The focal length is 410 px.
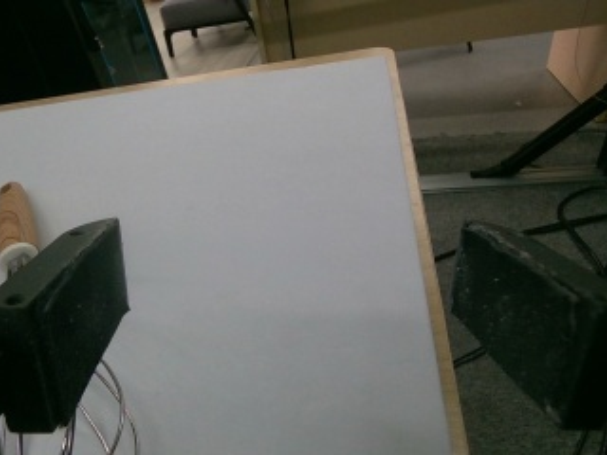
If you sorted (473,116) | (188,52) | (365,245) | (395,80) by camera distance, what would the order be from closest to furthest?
(365,245), (395,80), (473,116), (188,52)

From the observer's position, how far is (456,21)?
1415 mm

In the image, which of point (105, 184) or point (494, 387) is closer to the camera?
point (105, 184)

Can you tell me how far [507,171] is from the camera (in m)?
1.337

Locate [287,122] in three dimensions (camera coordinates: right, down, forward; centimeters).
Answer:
(-1.3, -7.9, 30.9)

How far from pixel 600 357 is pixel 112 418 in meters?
0.143

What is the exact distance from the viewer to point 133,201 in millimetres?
254

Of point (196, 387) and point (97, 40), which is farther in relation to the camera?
point (97, 40)

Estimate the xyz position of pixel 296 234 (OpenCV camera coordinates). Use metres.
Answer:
(-0.004, 0.003, 0.205)

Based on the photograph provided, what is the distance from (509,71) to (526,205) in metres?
1.020

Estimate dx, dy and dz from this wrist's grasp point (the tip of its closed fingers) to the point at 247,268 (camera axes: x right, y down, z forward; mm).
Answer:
(-24, 13, 78)

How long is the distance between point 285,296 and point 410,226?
6.9 centimetres

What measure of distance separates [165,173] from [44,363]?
0.229 meters

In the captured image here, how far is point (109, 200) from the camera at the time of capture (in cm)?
26.1

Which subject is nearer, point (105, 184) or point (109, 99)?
point (105, 184)

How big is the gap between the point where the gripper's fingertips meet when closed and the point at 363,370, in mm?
57

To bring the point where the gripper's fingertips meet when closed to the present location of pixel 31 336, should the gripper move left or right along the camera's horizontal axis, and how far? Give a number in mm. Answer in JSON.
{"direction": "left", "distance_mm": 41}

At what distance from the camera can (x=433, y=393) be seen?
5.29 inches

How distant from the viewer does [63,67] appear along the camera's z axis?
142.9 centimetres

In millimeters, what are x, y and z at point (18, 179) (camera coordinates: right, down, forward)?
(-232, -39, 313)

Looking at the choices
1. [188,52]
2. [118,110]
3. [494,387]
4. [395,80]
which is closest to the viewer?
[395,80]

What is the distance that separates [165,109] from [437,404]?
1.122 feet

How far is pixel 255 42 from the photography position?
10.465 feet

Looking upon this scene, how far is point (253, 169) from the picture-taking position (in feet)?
0.857

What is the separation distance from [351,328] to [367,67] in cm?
28.7

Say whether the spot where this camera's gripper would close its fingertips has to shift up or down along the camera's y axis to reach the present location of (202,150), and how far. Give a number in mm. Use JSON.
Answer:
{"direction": "up", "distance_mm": 62}

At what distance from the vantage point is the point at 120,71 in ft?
5.606
